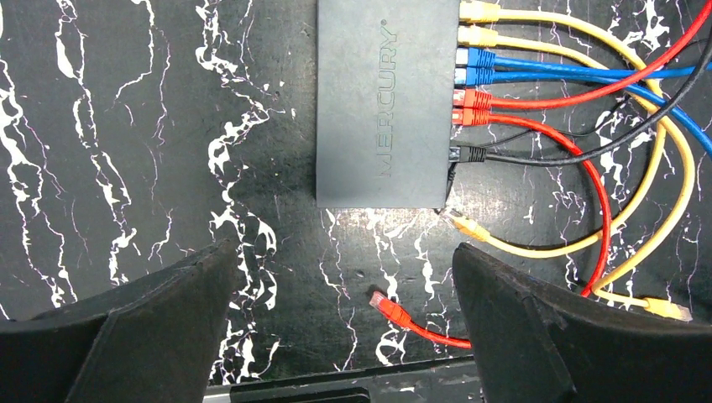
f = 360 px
Query: What's the distance from my viewpoint to the spot at column 99, row 152?
Result: Approx. 276 millimetres.
Query: Which is further into the scene, the spot at column 124, row 315 or the spot at column 639, row 119?
Result: The spot at column 639, row 119.
Query: Any idea how far the spot at column 99, row 152 is from the spot at column 124, row 315?
Result: Approx. 254 millimetres.
Query: Need depth of the spot at column 185, row 128 from the camera.
Result: Approx. 277 millimetres.
Query: Estimate how far from the lens the spot at column 417, row 205 is.
Result: Approx. 278 millimetres.
Query: How long would a straight line from the spot at column 571, row 110 to the spot at column 185, row 128 be?
Result: Approx. 311 millimetres.
Query: depth of the spot at column 571, row 110
Result: Approx. 298 millimetres.
